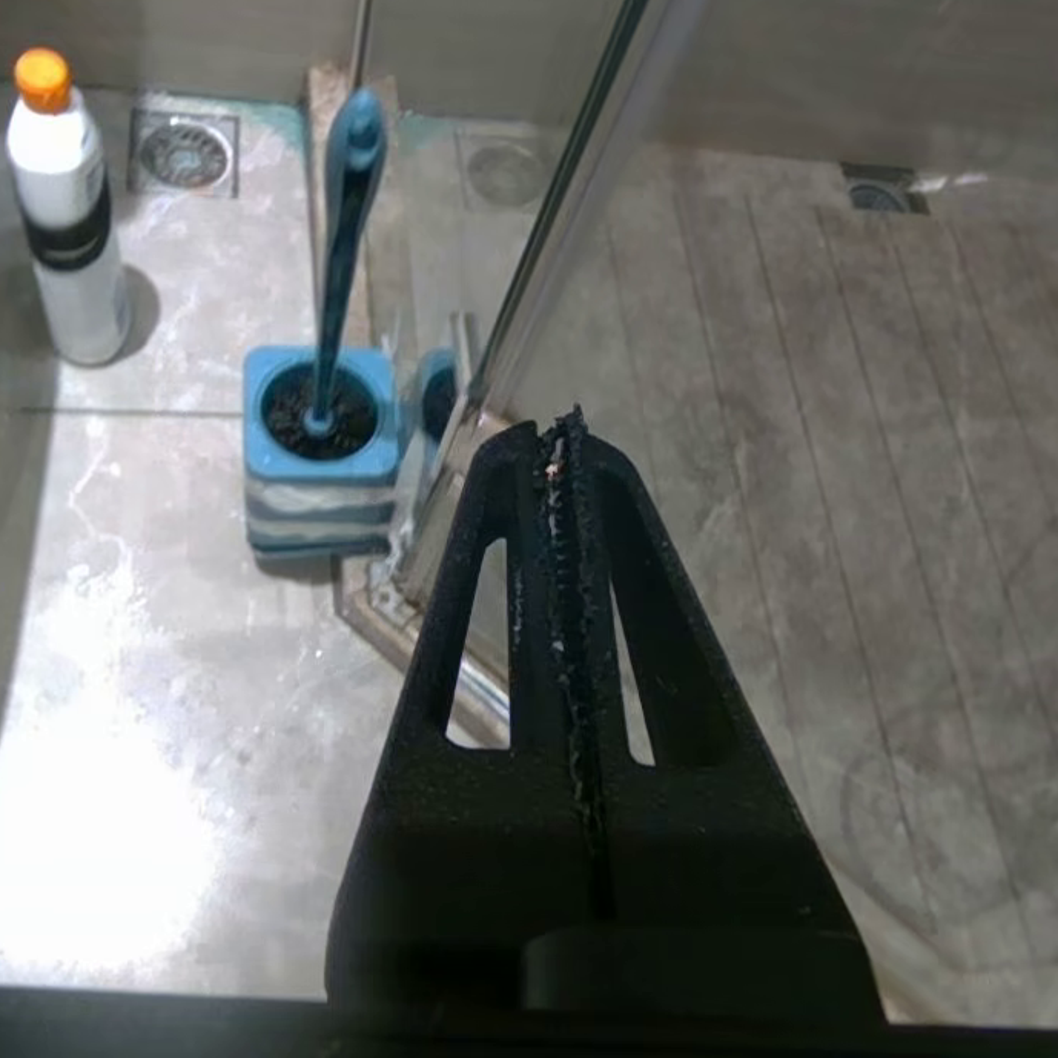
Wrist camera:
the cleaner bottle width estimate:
6.1 cm
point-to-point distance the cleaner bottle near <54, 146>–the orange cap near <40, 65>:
4.9 cm
